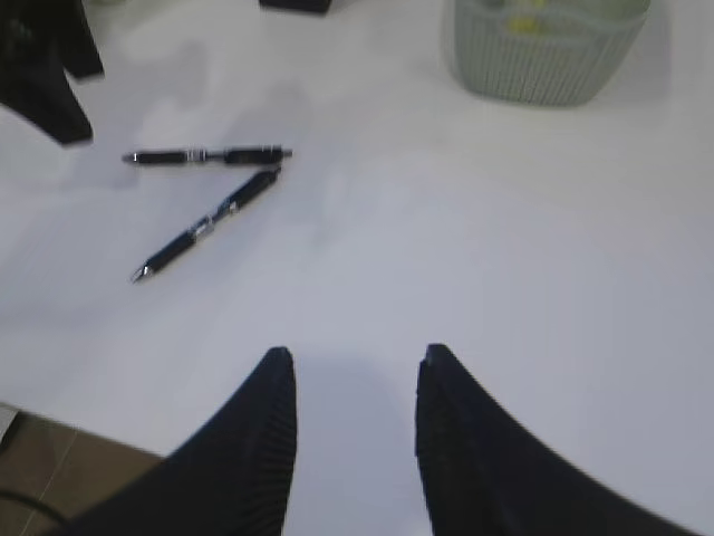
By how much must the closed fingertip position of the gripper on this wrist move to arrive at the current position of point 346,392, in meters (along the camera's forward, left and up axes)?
(0.252, 0.007, -0.074)

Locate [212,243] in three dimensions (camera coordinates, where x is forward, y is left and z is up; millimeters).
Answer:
(440, 117, 2)

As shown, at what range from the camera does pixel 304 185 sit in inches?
18.37

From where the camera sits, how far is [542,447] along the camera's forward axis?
80 millimetres

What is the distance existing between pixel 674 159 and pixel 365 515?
1.227 ft

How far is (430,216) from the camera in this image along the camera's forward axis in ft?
1.459

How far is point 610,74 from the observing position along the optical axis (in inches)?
18.12

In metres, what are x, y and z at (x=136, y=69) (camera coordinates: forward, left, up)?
(0.550, 0.221, 0.176)

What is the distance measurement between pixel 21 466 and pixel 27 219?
81.6 centimetres

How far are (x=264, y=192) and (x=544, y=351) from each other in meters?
0.254

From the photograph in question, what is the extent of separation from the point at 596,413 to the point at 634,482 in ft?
0.145

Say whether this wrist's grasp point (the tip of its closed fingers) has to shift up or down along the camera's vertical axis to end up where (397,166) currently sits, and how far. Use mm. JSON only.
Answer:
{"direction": "up", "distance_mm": 94}

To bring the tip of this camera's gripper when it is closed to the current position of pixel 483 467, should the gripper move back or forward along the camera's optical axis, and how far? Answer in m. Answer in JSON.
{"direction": "back", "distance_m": 0.048}

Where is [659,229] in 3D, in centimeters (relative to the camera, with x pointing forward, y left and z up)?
(43.0, -23.4, 1.3)

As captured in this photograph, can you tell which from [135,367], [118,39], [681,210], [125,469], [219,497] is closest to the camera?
[219,497]

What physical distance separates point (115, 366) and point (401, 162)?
0.275 meters

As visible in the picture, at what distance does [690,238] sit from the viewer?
0.425 meters

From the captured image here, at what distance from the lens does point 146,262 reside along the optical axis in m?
0.421

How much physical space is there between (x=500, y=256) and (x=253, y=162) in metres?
0.222

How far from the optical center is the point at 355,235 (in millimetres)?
438

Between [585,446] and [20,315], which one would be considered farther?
[20,315]

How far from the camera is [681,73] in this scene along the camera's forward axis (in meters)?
0.512

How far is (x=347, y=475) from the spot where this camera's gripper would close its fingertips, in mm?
255

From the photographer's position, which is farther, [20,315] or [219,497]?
[20,315]

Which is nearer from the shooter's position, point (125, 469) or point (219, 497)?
point (219, 497)

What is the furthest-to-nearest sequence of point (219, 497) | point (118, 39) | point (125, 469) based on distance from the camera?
point (125, 469)
point (118, 39)
point (219, 497)

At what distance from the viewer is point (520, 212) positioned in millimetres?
443
